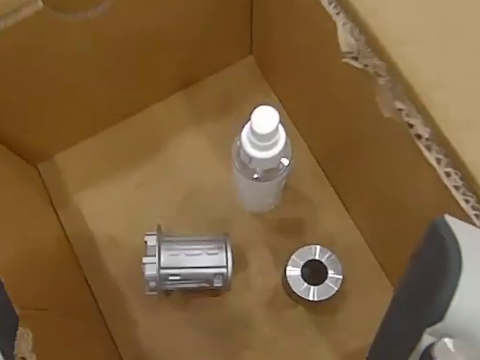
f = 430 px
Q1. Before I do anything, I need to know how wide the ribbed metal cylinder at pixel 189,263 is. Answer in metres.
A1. 0.039 metres

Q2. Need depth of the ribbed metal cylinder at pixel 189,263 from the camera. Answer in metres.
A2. 0.310 metres

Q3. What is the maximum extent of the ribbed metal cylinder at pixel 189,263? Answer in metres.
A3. 0.064 metres

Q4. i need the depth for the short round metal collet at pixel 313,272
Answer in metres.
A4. 0.313 metres

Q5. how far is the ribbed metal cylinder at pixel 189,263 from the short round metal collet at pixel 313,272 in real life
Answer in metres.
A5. 0.089 metres

